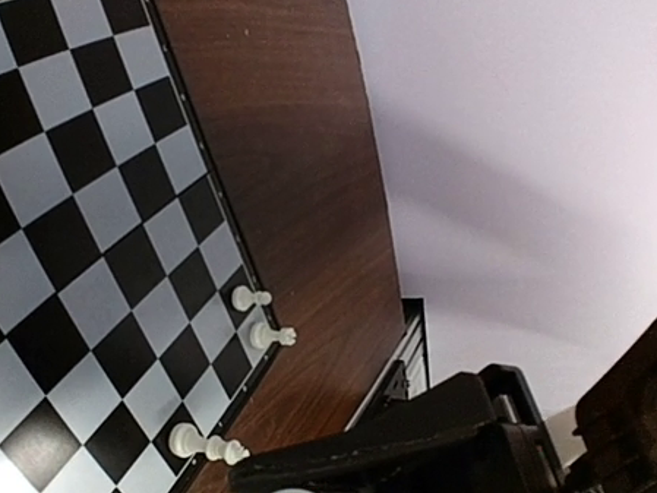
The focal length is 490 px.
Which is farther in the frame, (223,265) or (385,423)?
(223,265)

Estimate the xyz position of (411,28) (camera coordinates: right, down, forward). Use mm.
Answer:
(113, -286, 602)

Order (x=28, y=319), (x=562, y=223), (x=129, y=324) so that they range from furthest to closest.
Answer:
(x=562, y=223), (x=129, y=324), (x=28, y=319)

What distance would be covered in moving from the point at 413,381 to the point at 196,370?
486 mm

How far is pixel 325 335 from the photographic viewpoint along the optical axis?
0.455m

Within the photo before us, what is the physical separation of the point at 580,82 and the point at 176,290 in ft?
1.759

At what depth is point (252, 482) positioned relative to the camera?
12.2 centimetres

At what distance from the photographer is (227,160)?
33.4 centimetres

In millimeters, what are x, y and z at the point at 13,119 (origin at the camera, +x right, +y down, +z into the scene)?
(-130, -55, 173)

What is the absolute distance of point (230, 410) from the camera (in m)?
0.292

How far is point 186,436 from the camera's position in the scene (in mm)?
245

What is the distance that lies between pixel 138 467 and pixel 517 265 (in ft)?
1.874

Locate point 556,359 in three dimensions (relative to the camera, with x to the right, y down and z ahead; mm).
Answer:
(350, 167, 686)

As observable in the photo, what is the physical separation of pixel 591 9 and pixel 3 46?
0.608 metres

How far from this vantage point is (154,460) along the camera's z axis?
231 mm

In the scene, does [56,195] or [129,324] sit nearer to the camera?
[56,195]

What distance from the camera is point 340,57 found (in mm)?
527

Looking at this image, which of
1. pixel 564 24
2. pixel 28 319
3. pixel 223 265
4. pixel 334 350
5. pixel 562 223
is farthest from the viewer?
pixel 562 223

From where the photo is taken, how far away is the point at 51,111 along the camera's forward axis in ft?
0.624

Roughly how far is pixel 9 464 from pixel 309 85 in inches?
15.71

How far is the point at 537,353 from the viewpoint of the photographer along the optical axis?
69.3 cm

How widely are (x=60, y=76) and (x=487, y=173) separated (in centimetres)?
54.4
